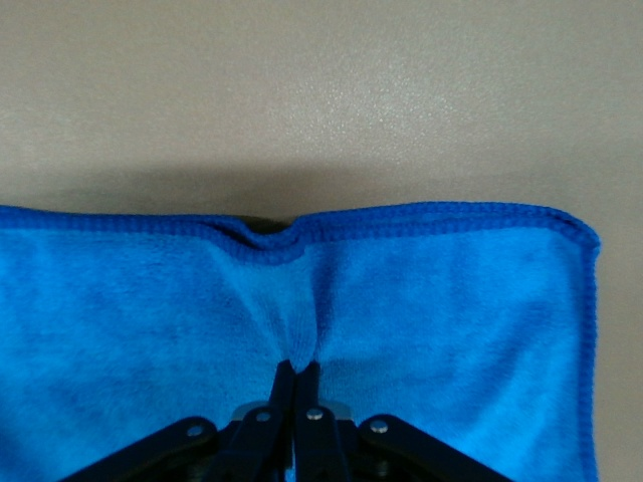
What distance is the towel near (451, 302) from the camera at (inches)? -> 6.1 in
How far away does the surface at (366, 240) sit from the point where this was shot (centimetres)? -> 14.7 cm
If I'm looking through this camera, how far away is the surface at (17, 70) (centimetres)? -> 13.5 cm
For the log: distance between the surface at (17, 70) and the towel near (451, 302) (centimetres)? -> 18.0 cm
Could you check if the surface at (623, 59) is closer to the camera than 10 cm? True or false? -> false
